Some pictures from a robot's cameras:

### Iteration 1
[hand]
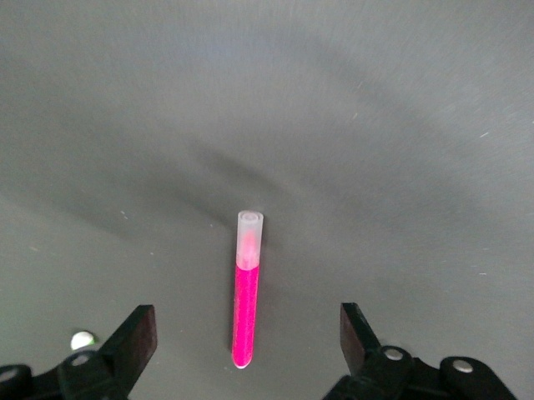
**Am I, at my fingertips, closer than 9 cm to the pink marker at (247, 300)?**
Yes.


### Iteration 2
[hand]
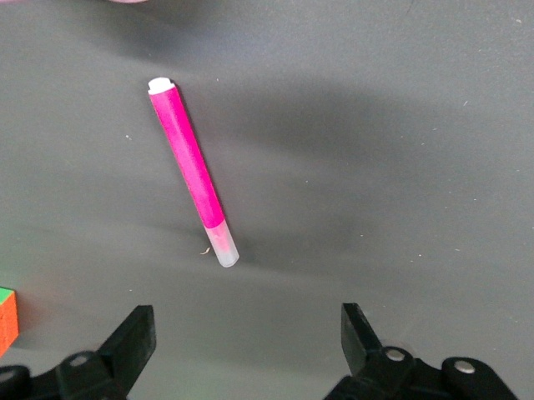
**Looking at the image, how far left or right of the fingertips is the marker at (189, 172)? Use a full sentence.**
The lateral offset of the marker at (189, 172) from the gripper fingertips is 3.9 cm left.


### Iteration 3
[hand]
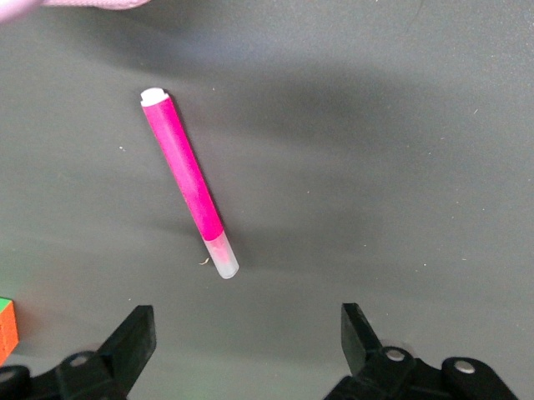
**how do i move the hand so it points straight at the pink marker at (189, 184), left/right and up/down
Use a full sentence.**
The horizontal and vertical correction to target the pink marker at (189, 184) is 3.7 cm left and 7.1 cm up.


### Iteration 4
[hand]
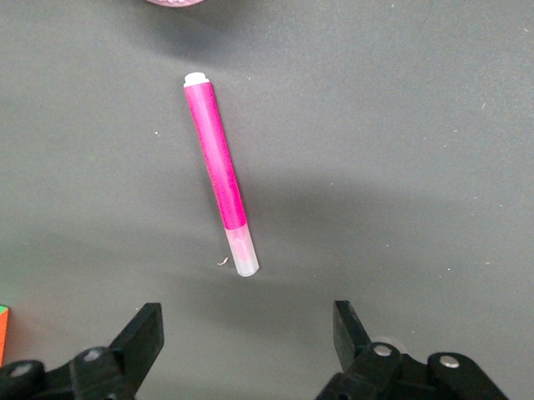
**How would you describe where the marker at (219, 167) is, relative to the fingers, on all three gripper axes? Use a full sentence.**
I can touch the marker at (219, 167) with my fingertips by moving 2.1 cm left, 8.1 cm up and 4.2 cm forward.

